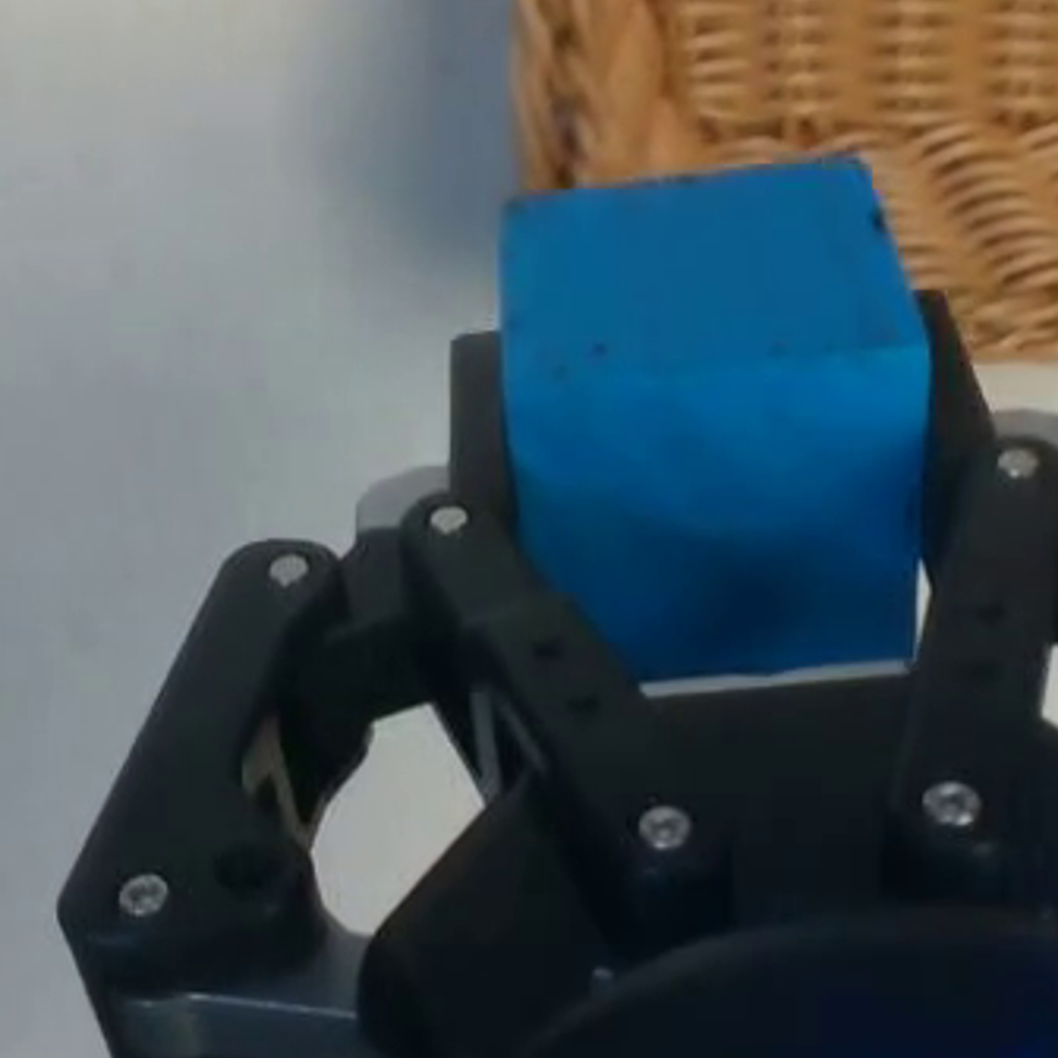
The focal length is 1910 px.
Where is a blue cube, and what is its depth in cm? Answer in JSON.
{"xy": [716, 404], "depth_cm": 18.8}
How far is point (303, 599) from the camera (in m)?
0.179
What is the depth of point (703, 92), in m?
0.385
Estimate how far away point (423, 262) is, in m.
0.411
